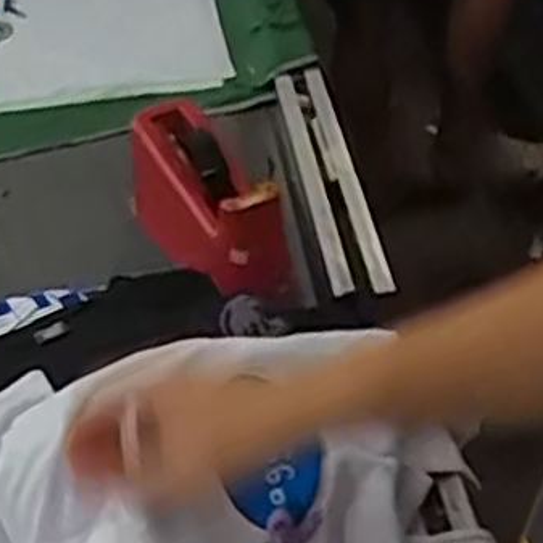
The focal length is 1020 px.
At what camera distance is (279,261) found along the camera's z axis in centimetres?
84.9

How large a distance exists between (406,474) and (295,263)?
0.248 m

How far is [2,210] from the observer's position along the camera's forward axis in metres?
1.057

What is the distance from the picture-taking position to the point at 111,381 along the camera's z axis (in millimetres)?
640

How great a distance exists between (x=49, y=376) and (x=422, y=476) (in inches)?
10.78

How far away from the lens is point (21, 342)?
793mm

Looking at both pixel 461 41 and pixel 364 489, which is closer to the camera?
pixel 364 489

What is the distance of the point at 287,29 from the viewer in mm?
1243

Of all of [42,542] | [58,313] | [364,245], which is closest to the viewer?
[42,542]

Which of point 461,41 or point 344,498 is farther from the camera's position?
point 461,41

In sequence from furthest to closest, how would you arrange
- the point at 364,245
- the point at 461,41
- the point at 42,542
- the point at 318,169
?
the point at 461,41 > the point at 318,169 > the point at 364,245 > the point at 42,542

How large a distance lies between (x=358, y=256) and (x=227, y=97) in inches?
11.61

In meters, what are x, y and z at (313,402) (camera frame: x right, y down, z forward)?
(0.022, 0.068, 0.529)

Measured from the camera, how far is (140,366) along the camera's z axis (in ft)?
2.139

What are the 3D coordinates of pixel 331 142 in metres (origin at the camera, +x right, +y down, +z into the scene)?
(0.062, -0.133, 1.071)

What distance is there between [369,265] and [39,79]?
2.435ft

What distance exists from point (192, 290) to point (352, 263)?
0.177 metres

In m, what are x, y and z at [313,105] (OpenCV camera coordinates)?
(0.045, -0.179, 1.120)

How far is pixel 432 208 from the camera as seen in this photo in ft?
7.359

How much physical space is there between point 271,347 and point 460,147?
1.723m

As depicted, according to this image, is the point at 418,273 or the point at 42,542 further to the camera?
the point at 418,273

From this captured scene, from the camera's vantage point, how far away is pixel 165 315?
2.618 feet

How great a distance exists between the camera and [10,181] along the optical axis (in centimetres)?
106.3
